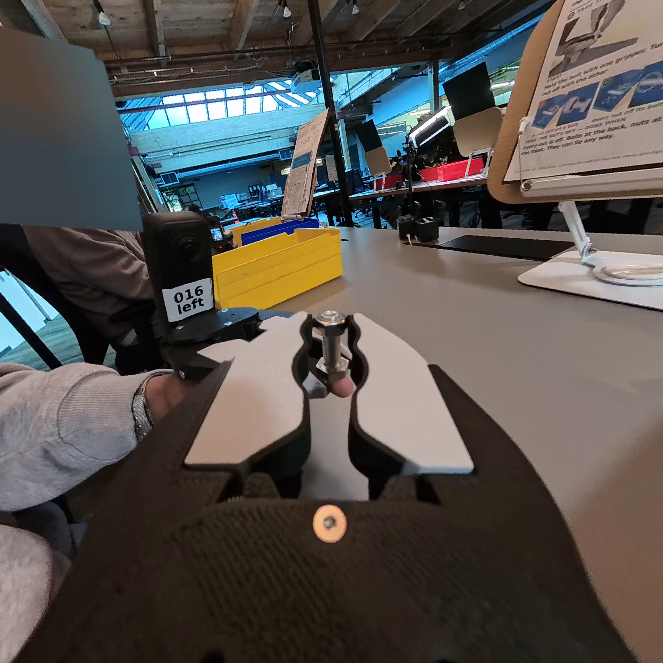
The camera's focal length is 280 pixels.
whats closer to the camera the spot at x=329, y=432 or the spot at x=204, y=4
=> It looks like the spot at x=329, y=432 is nearer.
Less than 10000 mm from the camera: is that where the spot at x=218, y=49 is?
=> yes
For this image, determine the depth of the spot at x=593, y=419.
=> Looks like 213 mm.
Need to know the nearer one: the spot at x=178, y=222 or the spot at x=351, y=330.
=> Should be the spot at x=351, y=330.
